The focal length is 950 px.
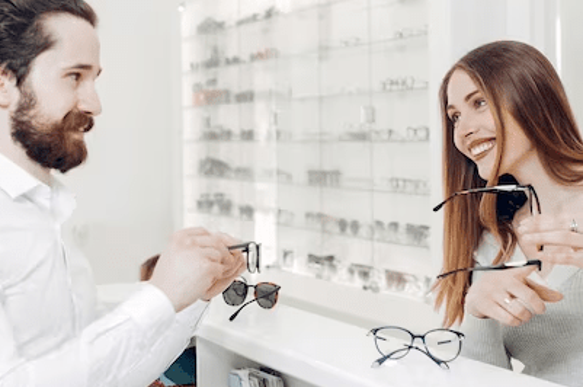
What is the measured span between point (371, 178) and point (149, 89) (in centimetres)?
233

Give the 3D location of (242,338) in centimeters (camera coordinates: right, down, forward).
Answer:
(-10, 30, 197)

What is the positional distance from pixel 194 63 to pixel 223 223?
3.27ft

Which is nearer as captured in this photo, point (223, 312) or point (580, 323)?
point (580, 323)

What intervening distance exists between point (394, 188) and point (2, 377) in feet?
9.55

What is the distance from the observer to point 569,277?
1.74 meters

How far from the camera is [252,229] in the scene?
518 cm

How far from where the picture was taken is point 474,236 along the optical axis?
1.92 metres

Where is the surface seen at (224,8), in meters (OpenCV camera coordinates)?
(-0.38, -1.05, 5.33)

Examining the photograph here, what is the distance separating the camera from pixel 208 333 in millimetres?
2120

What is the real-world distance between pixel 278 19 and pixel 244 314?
2.89 m

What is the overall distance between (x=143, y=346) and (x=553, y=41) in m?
2.49

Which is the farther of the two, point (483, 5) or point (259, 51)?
point (259, 51)

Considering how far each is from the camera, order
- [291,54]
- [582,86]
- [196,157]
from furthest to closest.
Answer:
[196,157] > [291,54] > [582,86]

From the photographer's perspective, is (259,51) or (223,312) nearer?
(223,312)

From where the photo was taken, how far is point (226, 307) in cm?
232

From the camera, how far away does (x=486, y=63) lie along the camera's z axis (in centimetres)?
185

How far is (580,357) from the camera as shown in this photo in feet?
5.65

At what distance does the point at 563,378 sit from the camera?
1741mm

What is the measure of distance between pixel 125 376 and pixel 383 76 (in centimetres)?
285

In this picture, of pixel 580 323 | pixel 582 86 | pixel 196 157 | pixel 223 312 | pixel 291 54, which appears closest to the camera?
pixel 580 323

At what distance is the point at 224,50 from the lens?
5.35 m

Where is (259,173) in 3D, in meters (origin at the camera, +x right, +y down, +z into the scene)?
(-0.17, -0.11, 5.06)
